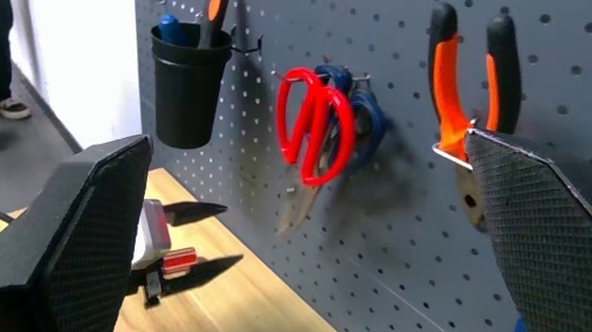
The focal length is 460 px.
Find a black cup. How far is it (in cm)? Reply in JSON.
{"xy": [187, 71], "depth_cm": 43.8}
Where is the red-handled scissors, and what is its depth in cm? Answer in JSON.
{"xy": [323, 98], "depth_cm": 34.5}
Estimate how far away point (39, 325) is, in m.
0.062
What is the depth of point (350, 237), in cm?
44.6
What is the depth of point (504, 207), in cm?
8.9
